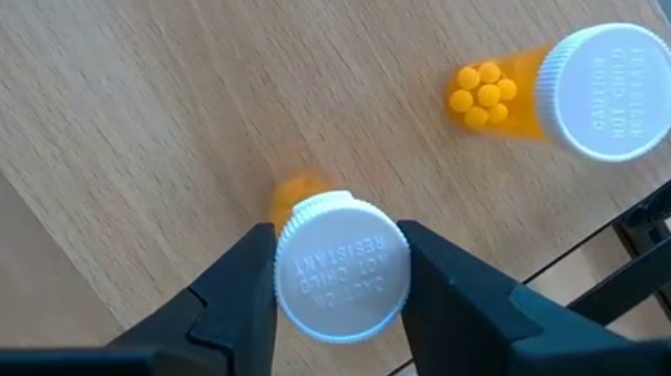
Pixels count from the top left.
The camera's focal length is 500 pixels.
Q1. If a vertical line swept across the image from left to right, which would it hit last: the orange-filled bottle at column 581, row 93 or the white cap at column 343, row 256?
A1. the orange-filled bottle

Q2. If a person described the orange-filled bottle at column 581, row 93 as being to the left of the white cap at column 343, row 256 here, did they make an error?
A2. yes

